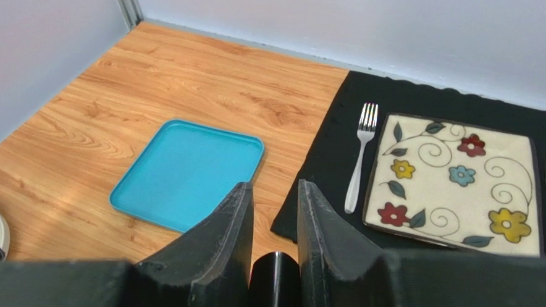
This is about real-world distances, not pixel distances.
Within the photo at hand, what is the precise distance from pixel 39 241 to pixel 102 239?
0.091 m

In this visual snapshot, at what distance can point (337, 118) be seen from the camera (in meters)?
0.648

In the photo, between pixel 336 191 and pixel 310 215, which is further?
pixel 336 191

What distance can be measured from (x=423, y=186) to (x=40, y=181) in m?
0.576

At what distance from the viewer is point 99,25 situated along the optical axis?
85.9 cm

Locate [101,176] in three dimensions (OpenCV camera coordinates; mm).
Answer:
(-268, 36, 621)

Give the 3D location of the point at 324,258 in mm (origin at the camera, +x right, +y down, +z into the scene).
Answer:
(10, 20, 77)

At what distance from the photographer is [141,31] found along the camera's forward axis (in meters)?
0.877

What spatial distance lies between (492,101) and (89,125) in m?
0.685

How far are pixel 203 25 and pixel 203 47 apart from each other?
78mm

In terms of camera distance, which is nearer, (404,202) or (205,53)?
(404,202)

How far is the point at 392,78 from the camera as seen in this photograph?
2.370 ft

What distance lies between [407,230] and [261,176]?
0.218m

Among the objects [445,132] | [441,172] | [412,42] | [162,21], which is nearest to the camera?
[441,172]

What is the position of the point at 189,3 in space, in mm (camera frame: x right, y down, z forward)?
(-177, -321, 842)

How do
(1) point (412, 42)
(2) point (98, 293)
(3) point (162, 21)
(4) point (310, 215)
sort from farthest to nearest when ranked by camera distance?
1. (3) point (162, 21)
2. (1) point (412, 42)
3. (4) point (310, 215)
4. (2) point (98, 293)

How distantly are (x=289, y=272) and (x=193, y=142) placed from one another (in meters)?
0.550

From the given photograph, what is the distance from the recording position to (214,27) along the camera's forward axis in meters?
0.858

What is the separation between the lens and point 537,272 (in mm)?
32

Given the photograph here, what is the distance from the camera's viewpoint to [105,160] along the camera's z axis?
0.641 meters

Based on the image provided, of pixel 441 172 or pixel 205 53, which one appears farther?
pixel 205 53

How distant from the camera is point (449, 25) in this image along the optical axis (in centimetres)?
62.5

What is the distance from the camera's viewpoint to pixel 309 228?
0.315 feet
